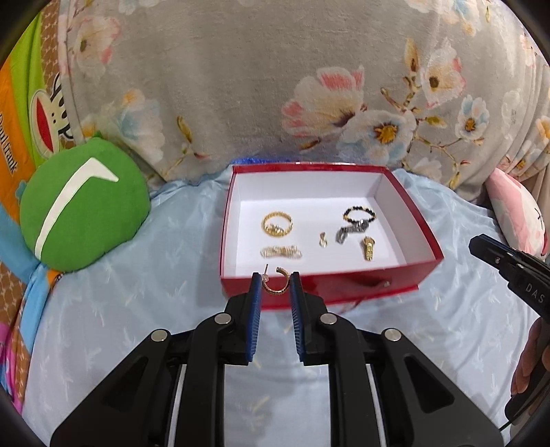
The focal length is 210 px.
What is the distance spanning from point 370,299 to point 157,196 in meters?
0.537

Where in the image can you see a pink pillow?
[516,213]

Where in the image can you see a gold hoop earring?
(277,284)

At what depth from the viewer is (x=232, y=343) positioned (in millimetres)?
67

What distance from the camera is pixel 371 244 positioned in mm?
361

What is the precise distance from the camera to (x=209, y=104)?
1.225 feet

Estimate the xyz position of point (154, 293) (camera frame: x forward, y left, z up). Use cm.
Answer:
(29.4, 19.9, -11.5)

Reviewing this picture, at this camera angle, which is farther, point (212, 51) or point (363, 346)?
point (212, 51)

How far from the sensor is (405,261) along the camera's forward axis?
0.344m

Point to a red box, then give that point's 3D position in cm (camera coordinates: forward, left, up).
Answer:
[423,237], at (29.7, -25.4, -2.5)

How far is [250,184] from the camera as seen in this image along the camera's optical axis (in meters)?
0.426

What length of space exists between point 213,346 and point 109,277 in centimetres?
38.9

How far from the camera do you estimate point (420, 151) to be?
47.6 centimetres

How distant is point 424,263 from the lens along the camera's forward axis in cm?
24.1

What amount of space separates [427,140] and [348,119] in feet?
0.837

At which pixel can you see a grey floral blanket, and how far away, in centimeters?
(275,86), 35.7 centimeters

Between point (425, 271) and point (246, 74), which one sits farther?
point (246, 74)

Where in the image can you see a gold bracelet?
(277, 224)

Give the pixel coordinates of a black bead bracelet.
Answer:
(359,214)

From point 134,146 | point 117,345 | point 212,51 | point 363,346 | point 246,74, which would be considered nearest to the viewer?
point 363,346

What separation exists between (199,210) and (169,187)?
0.492ft

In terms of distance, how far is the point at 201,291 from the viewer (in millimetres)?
310

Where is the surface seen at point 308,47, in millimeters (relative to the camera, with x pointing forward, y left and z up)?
(289, -63, 327)
